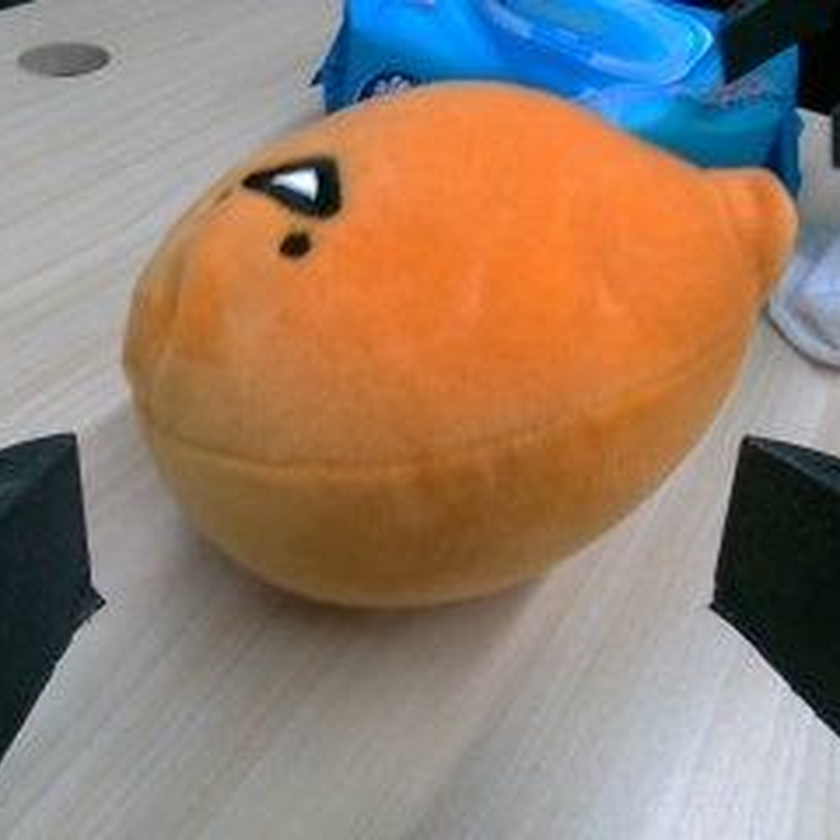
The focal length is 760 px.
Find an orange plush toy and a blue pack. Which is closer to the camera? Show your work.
Orange plush toy: pixel (453, 295), depth ≈ 12.7 cm
Blue pack: pixel (621, 54), depth ≈ 31.4 cm
Depths: 12.7 < 31.4
Answer: orange plush toy
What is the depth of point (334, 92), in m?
0.339
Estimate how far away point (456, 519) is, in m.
0.135
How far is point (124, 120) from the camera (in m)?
0.373
